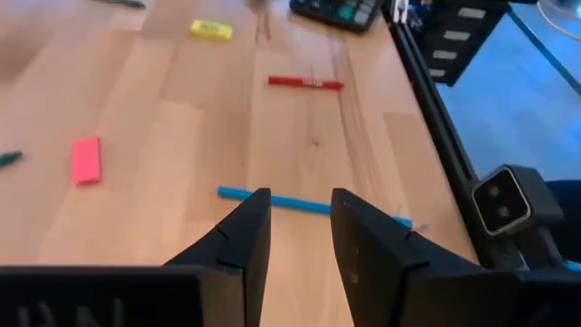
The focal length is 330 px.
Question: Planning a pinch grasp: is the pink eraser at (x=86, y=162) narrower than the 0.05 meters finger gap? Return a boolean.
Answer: true

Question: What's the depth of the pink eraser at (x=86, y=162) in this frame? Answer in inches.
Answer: ~10.5 inches

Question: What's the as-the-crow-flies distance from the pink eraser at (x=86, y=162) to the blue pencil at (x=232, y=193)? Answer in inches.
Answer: ~4.9 inches

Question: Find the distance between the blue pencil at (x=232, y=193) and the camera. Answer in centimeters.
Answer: ~26.5 centimeters

